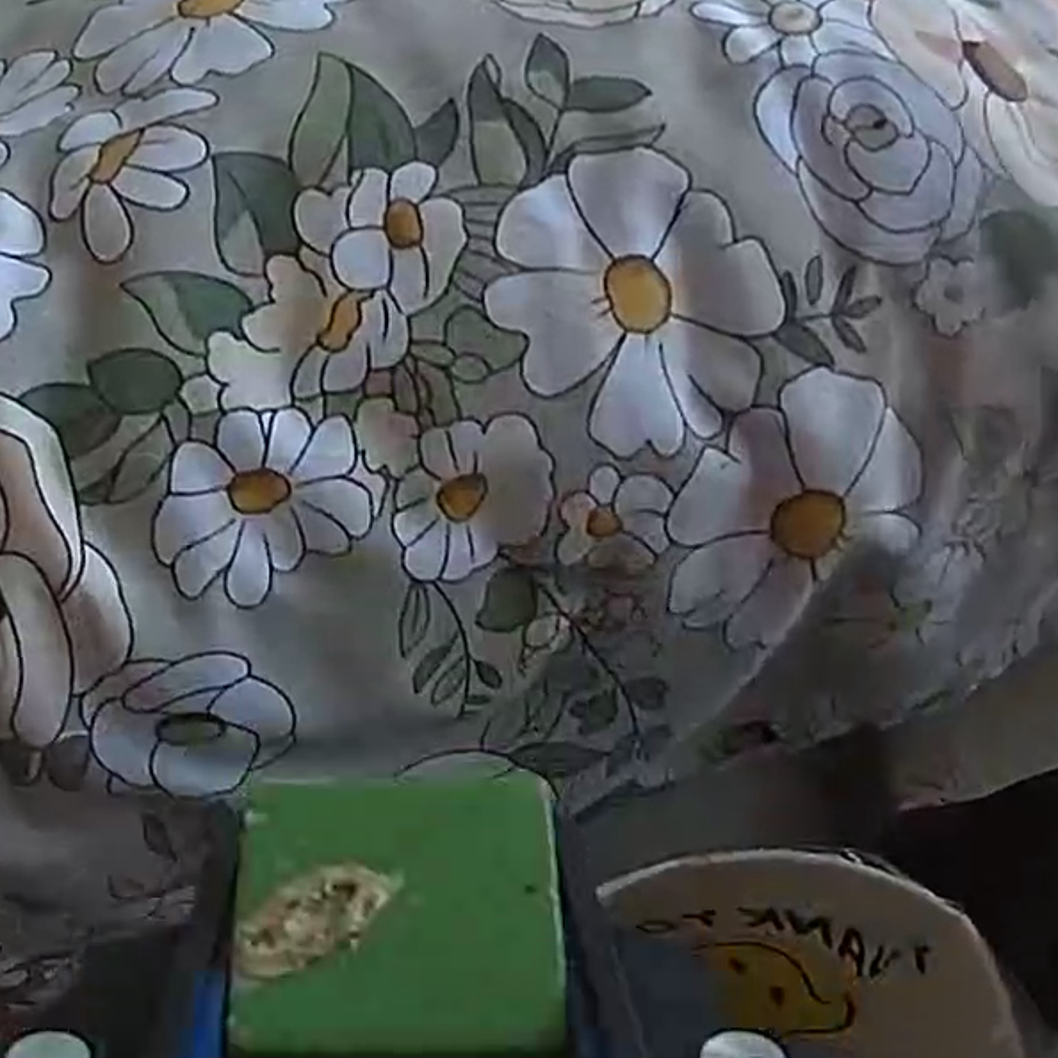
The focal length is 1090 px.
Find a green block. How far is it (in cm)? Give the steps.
Location: (398, 911)
Edge pixels: (234, 961), (561, 946)
Span in the image = √((561 - 234)² + (961 - 946)²) = 327 px
Physical span ≈ 2.9 cm
Depth = focal length × physical span / span in the image = 1090 × 2.9 / 327 = 9.7 cm
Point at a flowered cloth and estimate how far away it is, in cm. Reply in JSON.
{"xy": [339, 155], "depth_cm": 25.2}
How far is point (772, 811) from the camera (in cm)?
69.3
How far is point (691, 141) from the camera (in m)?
0.25
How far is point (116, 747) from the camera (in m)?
0.26
